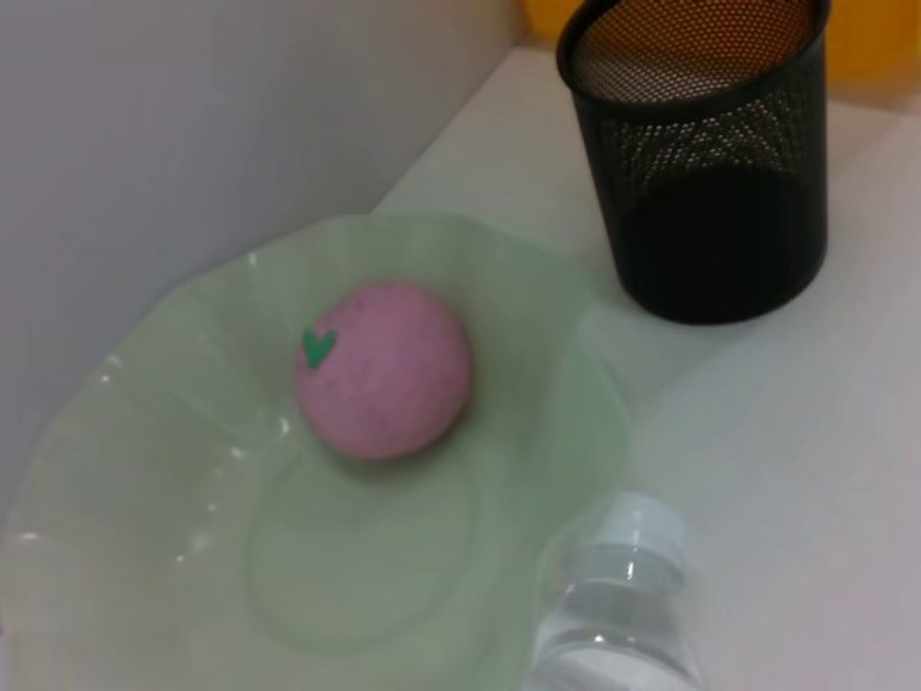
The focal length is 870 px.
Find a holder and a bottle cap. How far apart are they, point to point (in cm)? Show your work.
Holder: at (700, 159), depth: about 26.4 cm
Bottle cap: at (629, 534), depth: about 28.3 cm
Difference across the image: about 11.8 cm
Depth difference = 28.3 - 26.4 = 1.9 cm
Distance = sqrt(difference across the image^2 + depth difference^2) = sqrt(11.8^2 + 1.9^2) = 12.0 cm
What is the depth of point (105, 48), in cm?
31.0
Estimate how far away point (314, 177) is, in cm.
39.8
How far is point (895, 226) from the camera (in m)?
0.324
